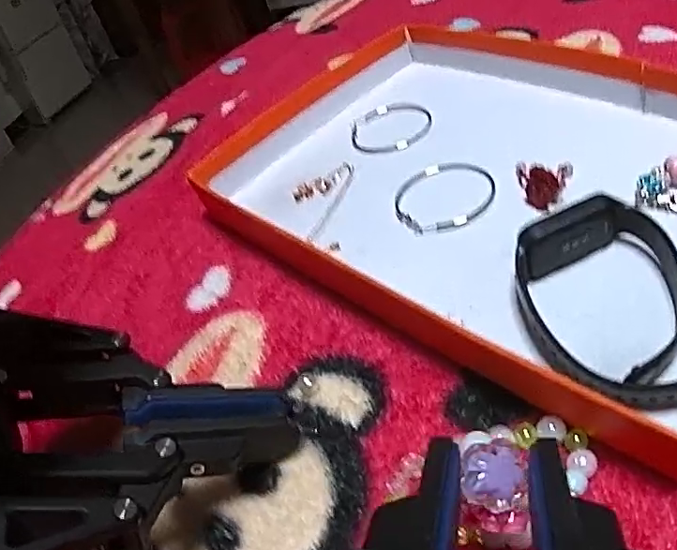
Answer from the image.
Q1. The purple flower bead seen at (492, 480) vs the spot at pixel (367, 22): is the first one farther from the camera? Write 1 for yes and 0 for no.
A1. 0

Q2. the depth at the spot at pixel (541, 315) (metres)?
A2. 0.206 metres

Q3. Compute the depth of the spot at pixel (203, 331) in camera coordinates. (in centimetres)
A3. 27.5 centimetres

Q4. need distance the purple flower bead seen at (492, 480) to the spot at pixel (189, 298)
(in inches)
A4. 8.4 inches

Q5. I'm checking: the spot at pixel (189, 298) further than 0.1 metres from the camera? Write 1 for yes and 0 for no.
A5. 1

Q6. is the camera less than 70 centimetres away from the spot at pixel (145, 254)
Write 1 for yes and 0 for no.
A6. 1

